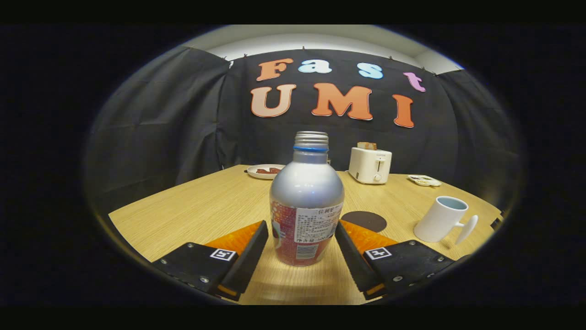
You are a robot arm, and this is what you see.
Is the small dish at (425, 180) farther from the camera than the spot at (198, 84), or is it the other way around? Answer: spot at (198, 84)
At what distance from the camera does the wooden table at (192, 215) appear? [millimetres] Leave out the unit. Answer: 263
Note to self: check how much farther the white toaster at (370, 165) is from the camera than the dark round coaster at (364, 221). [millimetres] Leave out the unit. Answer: 209
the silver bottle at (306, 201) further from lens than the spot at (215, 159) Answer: nope
